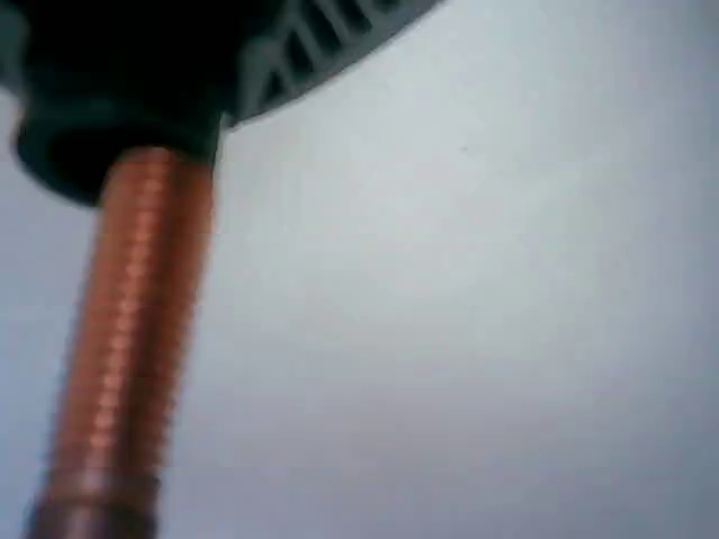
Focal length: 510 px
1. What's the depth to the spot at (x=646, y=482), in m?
The spot at (x=646, y=482) appears at a camera distance of 0.198 m.
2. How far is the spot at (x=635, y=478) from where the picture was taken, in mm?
The spot at (x=635, y=478) lies at roughly 199 mm from the camera.
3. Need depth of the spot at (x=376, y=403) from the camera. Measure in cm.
From the viewpoint of this photo, the spot at (x=376, y=403) is 21.3 cm away.
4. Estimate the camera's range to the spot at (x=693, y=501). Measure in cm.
Measured from the camera, the spot at (x=693, y=501) is 19.5 cm away.
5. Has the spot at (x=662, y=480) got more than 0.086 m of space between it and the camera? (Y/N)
Y
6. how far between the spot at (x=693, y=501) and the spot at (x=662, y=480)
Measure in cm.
Between the spot at (x=693, y=501) and the spot at (x=662, y=480), the distance is 1.4 cm.
